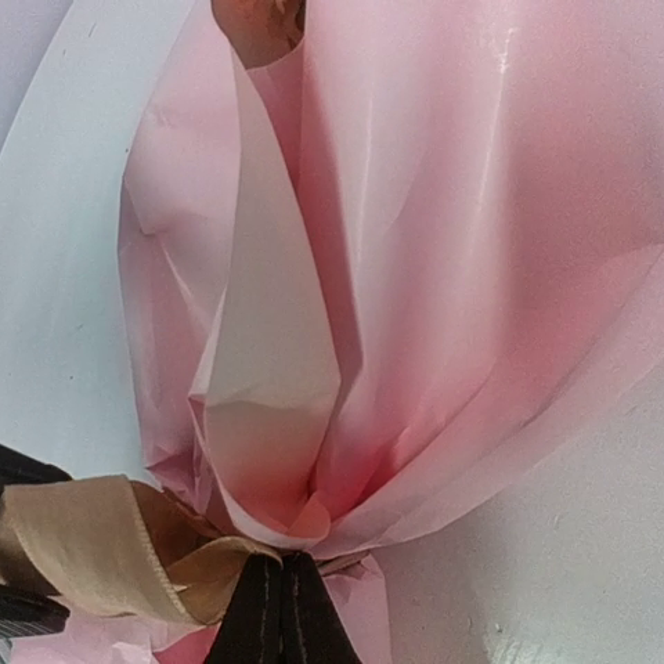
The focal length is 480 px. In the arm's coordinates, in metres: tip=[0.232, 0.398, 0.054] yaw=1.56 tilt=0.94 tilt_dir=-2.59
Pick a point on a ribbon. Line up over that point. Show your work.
Ribbon: pixel (80, 547)
Spot straight below the gripper: (288, 571)
Gap right in the image ~ -0.023 m
Gap up in the image ~ 0.007 m
Image right, in the arm's axes = (cos(yaw), sin(yaw)) = (cos(1.56), sin(1.56)) = (0.011, 1.000)
Image up, in the arm's axes = (-sin(yaw), cos(yaw)) = (-1.000, 0.011)
Move = gap right * image right + gap up * image up = -0.023 * (0.011, 1.000) + 0.007 * (-1.000, 0.011) = (-0.007, -0.023) m
Target = tip + move = (0.232, 0.398) + (-0.007, -0.023) = (0.225, 0.375) m
Distance to move = sqrt((-0.007)**2 + (-0.023)**2) = 0.024 m
Lined up before the move (within 0.02 m)? 0.024 >= 0.02, so no
